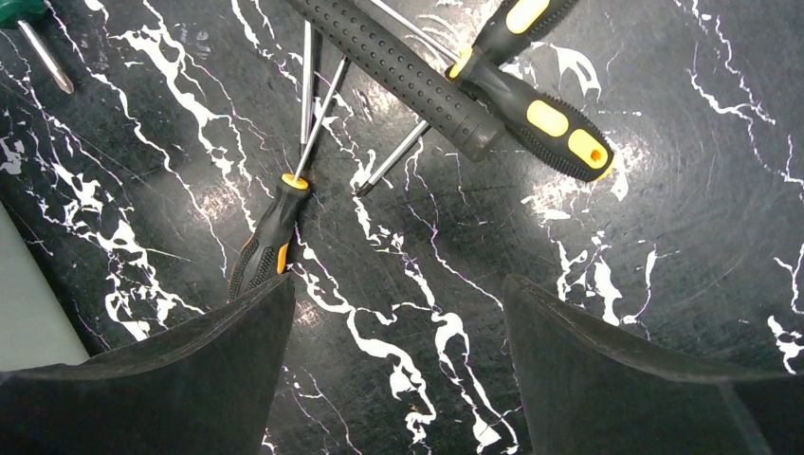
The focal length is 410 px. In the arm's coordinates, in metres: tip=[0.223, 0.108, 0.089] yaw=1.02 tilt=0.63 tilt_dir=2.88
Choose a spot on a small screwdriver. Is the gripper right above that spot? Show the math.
Small screwdriver: pixel (265, 238)
Where the gripper would land: (426, 228)
Offset right in the picture ≈ -0.083 m
Offset up in the picture ≈ -0.004 m
Picture right, in the arm's axes = (cos(yaw), sin(yaw)) = (cos(1.02), sin(1.02)) = (0.523, 0.852)
Picture up, in the arm's axes = (-sin(yaw), cos(yaw)) = (-0.852, 0.523)
Move = offset right × picture right + offset up × picture up = -0.083 × (0.523, 0.852) + (-0.004) × (-0.852, 0.523) = (-0.040, -0.073) m
New position = tip + move = (0.223, 0.108) + (-0.040, -0.073) = (0.183, 0.035) m
Length of the move = √((-0.040)² + (-0.073)²) = 0.083 m
Lined up (within 0.02 m)? 0.083 ≥ 0.02, so no
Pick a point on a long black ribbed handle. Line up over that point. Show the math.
Long black ribbed handle: pixel (402, 71)
Where the gripper would land: (426, 228)
Offset right in the picture ≈ -0.008 m
Offset up in the picture ≈ 0.077 m
Picture right, in the arm's axes = (cos(yaw), sin(yaw)) = (cos(1.02), sin(1.02)) = (0.523, 0.852)
Picture up, in the arm's axes = (-sin(yaw), cos(yaw)) = (-0.852, 0.523)
Move = offset right × picture right + offset up × picture up = -0.008 × (0.523, 0.852) + 0.077 × (-0.852, 0.523) = (-0.070, 0.033) m
New position = tip + move = (0.223, 0.108) + (-0.070, 0.033) = (0.153, 0.141) m
Length of the move = √((-0.070)² + 0.033²) = 0.077 m
Already lined up (within 0.02 m)? 0.077 ≥ 0.02, so no
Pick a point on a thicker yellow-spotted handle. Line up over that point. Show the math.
Thicker yellow-spotted handle: pixel (541, 118)
Where the gripper would land: (426, 228)
Offset right in the picture ≈ 0.052 m
Offset up in the picture ≈ 0.059 m
Picture right, in the arm's axes = (cos(yaw), sin(yaw)) = (cos(1.02), sin(1.02)) = (0.523, 0.852)
Picture up, in the arm's axes = (-sin(yaw), cos(yaw)) = (-0.852, 0.523)
Move = offset right × picture right + offset up × picture up = 0.052 × (0.523, 0.852) + 0.059 × (-0.852, 0.523) = (-0.023, 0.075) m
New position = tip + move = (0.223, 0.108) + (-0.023, 0.075) = (0.200, 0.183) m
Length of the move = √((-0.023)² + 0.075²) = 0.078 m
Already lined up (within 0.02 m)? 0.078 ≥ 0.02, so no
